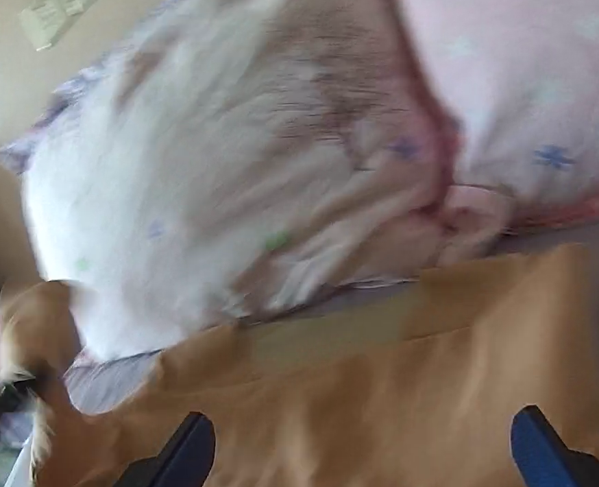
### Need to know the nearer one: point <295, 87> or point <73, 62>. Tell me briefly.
The nearer one is point <295, 87>.

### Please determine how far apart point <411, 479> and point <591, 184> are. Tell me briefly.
approx 22.3 cm

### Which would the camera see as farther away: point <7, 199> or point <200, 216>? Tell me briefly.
Point <7, 199> is farther.

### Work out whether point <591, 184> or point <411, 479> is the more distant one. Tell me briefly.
I'd go with point <591, 184>.

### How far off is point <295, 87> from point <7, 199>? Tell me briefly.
They're about 69.7 cm apart.

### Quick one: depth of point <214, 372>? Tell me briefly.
36.9 cm, roughly.

